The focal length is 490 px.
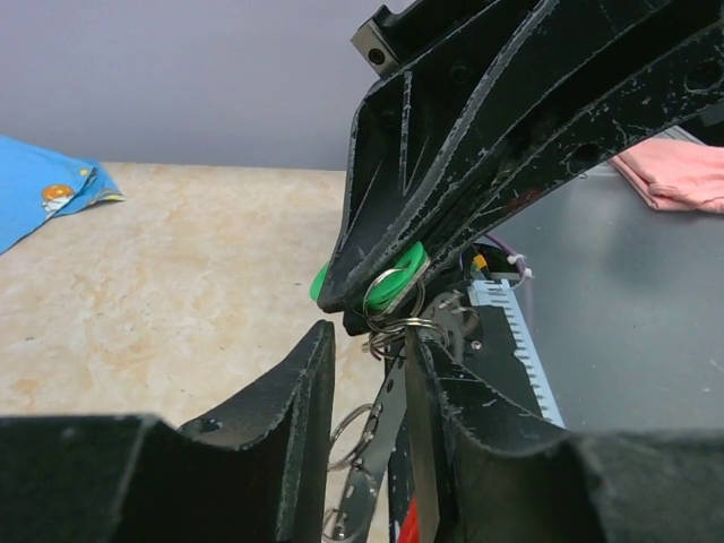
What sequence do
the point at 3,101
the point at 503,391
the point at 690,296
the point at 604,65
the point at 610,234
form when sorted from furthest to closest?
the point at 3,101 > the point at 610,234 > the point at 690,296 > the point at 503,391 > the point at 604,65

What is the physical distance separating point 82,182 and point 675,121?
2.218ft

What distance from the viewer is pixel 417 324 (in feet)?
0.456

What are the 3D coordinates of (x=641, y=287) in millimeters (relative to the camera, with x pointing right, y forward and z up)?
(292, 502, -17)

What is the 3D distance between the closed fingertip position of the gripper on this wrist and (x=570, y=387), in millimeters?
298

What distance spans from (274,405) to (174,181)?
0.660m

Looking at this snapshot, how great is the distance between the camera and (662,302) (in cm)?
48.4

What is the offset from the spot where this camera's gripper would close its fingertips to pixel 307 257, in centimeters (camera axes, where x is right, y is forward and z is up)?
(-6.2, 38.9, 3.5)

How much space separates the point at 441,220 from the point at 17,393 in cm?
38.5

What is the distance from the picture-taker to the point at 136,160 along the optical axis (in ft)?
2.527

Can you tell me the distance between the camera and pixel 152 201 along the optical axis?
2.055 feet

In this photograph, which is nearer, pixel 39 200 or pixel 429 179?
pixel 429 179

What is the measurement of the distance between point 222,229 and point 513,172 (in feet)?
1.618

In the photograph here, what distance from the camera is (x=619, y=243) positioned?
0.572 metres

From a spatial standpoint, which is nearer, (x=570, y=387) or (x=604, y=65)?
(x=604, y=65)

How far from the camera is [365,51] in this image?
0.168m

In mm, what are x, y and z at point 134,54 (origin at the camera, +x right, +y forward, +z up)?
(-319, 683, 303)

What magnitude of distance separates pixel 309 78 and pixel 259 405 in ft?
2.243

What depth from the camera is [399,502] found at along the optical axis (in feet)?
1.017

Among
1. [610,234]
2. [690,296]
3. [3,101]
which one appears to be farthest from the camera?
[3,101]

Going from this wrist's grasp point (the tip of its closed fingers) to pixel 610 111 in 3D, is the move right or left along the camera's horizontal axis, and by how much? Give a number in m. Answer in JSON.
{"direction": "right", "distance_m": 0.063}

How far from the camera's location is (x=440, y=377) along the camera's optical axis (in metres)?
0.101

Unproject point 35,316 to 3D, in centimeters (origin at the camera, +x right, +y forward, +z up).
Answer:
(-29.4, 44.2, -4.0)

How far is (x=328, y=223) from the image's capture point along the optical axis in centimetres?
60.0

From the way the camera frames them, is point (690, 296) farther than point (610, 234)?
No

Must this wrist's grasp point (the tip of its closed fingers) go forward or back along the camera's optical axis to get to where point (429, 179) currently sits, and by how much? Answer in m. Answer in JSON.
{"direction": "back", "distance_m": 0.022}

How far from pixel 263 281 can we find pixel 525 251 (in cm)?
29.4
